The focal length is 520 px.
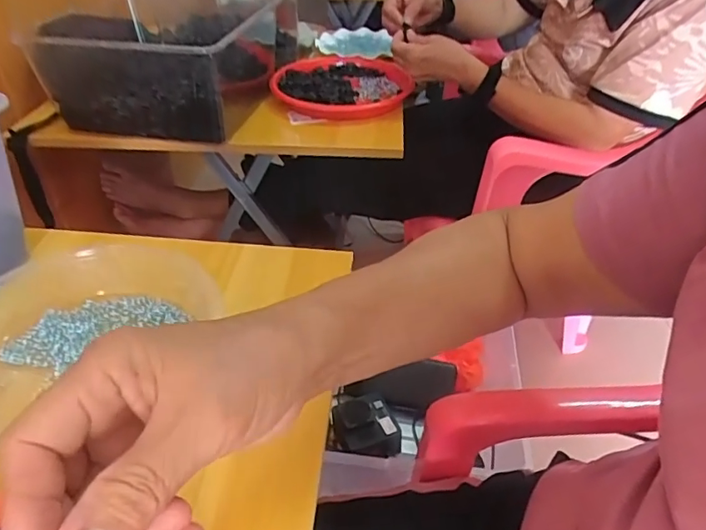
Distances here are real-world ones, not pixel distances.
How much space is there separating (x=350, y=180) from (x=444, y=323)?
1.763ft

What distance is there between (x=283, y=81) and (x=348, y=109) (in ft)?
0.524

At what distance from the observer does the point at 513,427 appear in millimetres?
418

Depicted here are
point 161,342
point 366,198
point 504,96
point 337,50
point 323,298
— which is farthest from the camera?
point 337,50

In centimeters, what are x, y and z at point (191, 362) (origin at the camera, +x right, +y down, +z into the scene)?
(-6.1, 3.7, 19.8)

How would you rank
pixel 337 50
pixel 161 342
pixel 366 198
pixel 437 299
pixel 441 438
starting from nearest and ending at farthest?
pixel 161 342, pixel 437 299, pixel 441 438, pixel 366 198, pixel 337 50

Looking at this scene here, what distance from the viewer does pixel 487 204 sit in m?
0.794

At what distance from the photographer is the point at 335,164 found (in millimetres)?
788

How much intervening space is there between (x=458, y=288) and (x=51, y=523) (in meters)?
0.240

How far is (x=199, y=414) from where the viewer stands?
184mm

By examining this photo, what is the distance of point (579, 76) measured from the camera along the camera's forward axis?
2.519 feet

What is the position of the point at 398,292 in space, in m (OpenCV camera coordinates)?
(0.026, 0.015, 0.290)

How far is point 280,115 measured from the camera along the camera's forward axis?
2.749 feet

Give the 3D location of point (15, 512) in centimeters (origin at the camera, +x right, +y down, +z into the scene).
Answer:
(-10.3, 7.6, 16.1)

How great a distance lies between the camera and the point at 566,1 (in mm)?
805

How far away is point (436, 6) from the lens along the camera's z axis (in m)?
0.855

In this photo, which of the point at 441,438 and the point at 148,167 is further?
the point at 148,167

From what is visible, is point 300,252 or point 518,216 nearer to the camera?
point 518,216

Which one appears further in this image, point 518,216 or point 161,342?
point 518,216

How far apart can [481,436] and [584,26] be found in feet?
2.075

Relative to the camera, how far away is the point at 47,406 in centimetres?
18.0

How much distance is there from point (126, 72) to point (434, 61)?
1.601 ft

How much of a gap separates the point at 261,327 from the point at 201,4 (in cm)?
104.3
